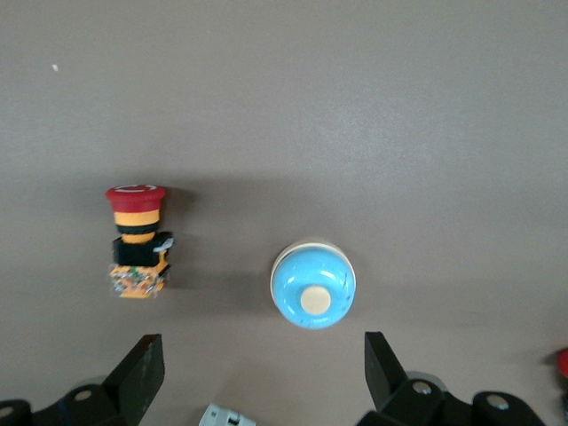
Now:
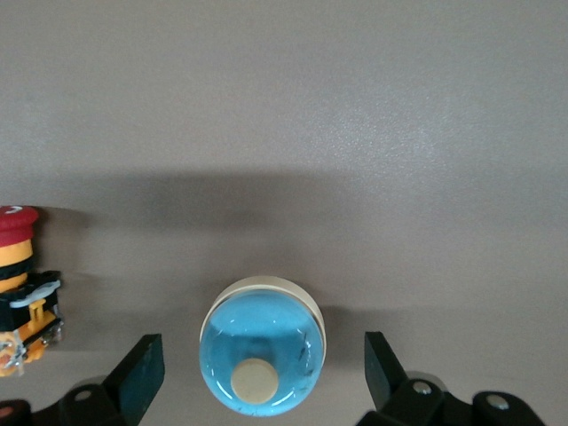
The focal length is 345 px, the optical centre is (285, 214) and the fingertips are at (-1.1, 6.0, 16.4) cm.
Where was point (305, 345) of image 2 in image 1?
[346, 280]
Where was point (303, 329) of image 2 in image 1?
[344, 272]
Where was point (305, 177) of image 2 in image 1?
[345, 172]
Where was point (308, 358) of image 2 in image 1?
[347, 289]
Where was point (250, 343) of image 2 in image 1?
[312, 277]
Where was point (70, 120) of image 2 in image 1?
[186, 128]
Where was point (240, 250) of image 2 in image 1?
[298, 221]
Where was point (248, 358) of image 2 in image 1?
[310, 286]
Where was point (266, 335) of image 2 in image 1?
[320, 274]
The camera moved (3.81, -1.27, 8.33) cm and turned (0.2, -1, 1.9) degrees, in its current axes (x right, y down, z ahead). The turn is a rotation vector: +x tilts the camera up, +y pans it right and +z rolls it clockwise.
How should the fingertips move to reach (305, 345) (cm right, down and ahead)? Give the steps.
Match in image 1: (346, 280)
Lens distortion: small
With the camera's turn undone = (346, 280) rotated by (-0.2, 1, -1.9) degrees = (354, 279)
Parallax in y = 279 - 345 = -66 px
Pixels from centre = 279 - 214 = 65 px
Depth = (focal length * move down - pixels from centre * move ahead) / parallax = (345 * (-1.27) - 65 * 8.33) / (-66) = (-438.15 - 541.45) / (-66) = -979.6 / (-66) = 14.8 cm
Right of the camera = (x - centre x) * depth / focal length = (305 - 285) * 14.8 / 345 = 0.9 cm
Down from the camera = (y - centre y) * depth / focal length = (345 - 214) * 14.8 / 345 = 5.6 cm
Offset = (right, down, depth) - fingertips = (0.9, 5.6, 14.8) - (-1.1, 6.0, 16.4) = (2.0, -0.4, -1.6) cm
If I closed now, would that point be between the fingertips? yes
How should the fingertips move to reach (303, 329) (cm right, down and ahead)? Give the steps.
Match in image 1: (344, 272)
Lens distortion: small
With the camera's turn undone = (344, 272) rotated by (-0.2, 1, -1.9) degrees = (352, 271)
Parallax in y = 271 - 329 = -58 px
Pixels from centre = 271 - 214 = 57 px
Depth = (focal length * move down - pixels from centre * move ahead) / parallax = (345 * (-1.27) - 57 * 8.33) / (-58) = (-438.15 - 474.81) / (-58) = -912.96 / (-58) = 15.7 cm
Right of the camera = (x - centre x) * depth / focal length = (303 - 285) * 15.7 / 345 = 0.8 cm
Down from the camera = (y - centre y) * depth / focal length = (329 - 214) * 15.7 / 345 = 5.2 cm
Offset = (right, down, depth) - fingertips = (0.8, 5.2, 15.7) - (-1.1, 6.0, 16.4) = (1.9, -0.8, -0.7) cm
If I closed now, would that point be between the fingertips? yes
